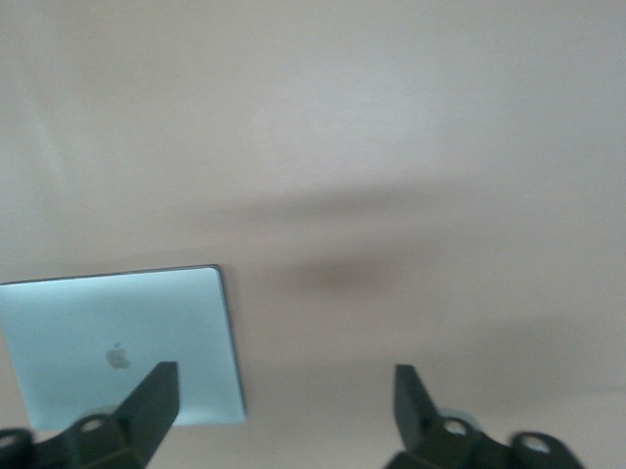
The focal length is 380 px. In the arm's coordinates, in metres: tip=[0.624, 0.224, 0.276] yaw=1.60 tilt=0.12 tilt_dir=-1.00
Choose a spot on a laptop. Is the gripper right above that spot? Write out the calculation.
Laptop: at (85, 337)
Going straight down, the gripper lands at: (328, 245)
Gap right in the image ≈ -0.310 m
Gap up in the image ≈ -0.121 m
Image right, in the arm's axes = (cos(yaw), sin(yaw)) = (cos(1.60), sin(1.60)) = (-0.029, 1.000)
Image up, in the arm's axes = (-sin(yaw), cos(yaw)) = (-1.000, -0.029)
Move = gap right · image right + gap up · image up = -0.310 · (-0.029, 1.000) + (-0.121) · (-1.000, -0.029) = (0.130, -0.306) m
Target = tip + move = (0.624, 0.224) + (0.130, -0.306) = (0.754, -0.082) m
Distance to move = √(0.130² + (-0.306)²) = 0.332 m
Lined up (within 0.02 m)? 0.332 ≥ 0.02, so no
